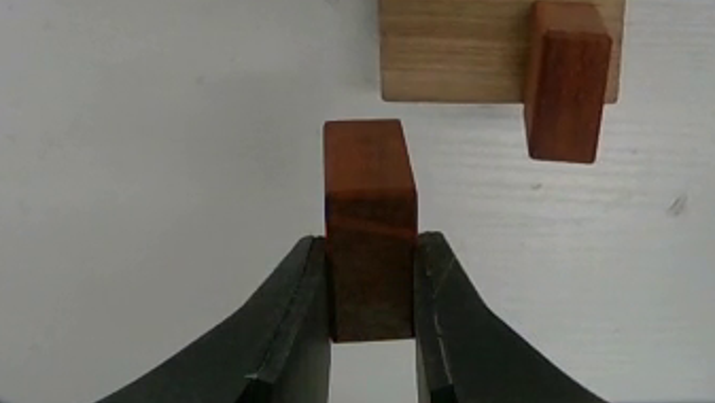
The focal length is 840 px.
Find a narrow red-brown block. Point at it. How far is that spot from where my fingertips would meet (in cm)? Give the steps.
Where the fingertips would meet: at (375, 252), depth: about 14.9 cm
Narrow red-brown block: at (370, 181), depth: about 13.4 cm
Forward = object depth - fingertip depth = 13.4 - 14.9 = -1.5 cm
Right of the fingertips: about 0.0 cm
Down from the fingertips: about -1.3 cm
Total distance = sqrt(forward^2 + right^2 + down^2) = sqrt((-1.5)^2 + 0.0^2 + (-1.3)^2) = 2.0 cm
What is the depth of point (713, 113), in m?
0.24
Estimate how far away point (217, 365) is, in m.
0.09
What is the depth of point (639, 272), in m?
0.26
